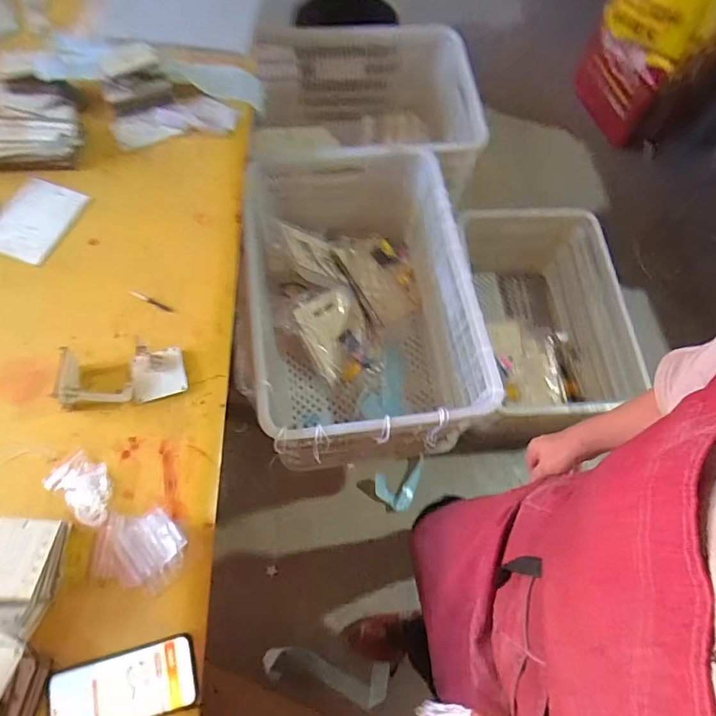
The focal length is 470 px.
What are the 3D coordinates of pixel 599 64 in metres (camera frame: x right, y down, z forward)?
(0.846, -1.030, 1.663)

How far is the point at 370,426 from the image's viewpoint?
0.78m

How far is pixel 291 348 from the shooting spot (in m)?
1.15

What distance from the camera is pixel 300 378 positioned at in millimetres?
1151

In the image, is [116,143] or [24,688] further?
[116,143]

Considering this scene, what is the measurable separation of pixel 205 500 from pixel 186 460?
63mm

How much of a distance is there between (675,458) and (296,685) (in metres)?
1.19

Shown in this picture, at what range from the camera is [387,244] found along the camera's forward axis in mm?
1242

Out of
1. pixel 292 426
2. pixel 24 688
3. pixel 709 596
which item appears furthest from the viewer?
pixel 292 426

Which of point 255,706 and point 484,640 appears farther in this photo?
point 255,706

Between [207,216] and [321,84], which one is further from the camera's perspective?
[321,84]

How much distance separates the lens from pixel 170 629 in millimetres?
581

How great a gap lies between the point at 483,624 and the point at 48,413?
66.4 cm

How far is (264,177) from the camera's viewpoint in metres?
1.07

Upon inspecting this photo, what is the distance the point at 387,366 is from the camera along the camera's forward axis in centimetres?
116.4

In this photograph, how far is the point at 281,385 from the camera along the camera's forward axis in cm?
115.1

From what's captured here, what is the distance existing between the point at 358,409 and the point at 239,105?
0.69 m

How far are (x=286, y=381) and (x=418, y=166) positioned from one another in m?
0.59

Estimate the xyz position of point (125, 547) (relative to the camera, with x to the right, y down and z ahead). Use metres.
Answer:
(-0.302, 0.245, 0.614)

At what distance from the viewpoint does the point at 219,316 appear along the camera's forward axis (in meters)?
0.76

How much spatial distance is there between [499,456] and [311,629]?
0.70m

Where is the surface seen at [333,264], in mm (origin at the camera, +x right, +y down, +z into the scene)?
(-60, -226, 1149)

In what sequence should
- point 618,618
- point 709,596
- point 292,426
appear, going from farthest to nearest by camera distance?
point 292,426 → point 618,618 → point 709,596
